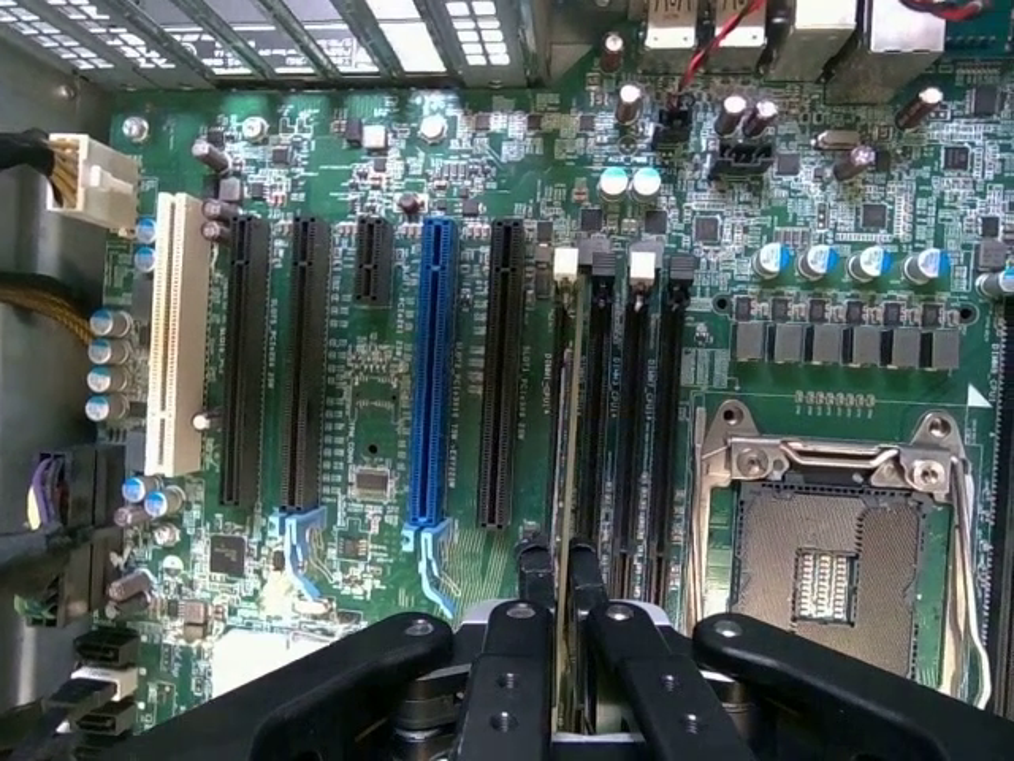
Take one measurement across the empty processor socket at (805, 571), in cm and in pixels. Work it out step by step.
Real size ≈ 4.7 cm
Edge pixels: (739, 564), (912, 584)
Size in pixels = sqrt((912 - 739)^2 + (584 - 564)^2) = 174 px
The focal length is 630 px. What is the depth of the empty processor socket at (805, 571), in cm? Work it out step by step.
Distance = focal length * real size / size in pixels = 630 * 4.7 / 174 = 17.0 cm
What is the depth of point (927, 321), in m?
0.173
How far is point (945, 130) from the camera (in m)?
0.173
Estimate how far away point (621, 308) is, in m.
0.182
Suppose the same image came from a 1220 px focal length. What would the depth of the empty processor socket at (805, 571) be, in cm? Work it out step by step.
Distance = focal length * real size / size in pixels = 1220 * 4.7 / 174 = 33.0 cm
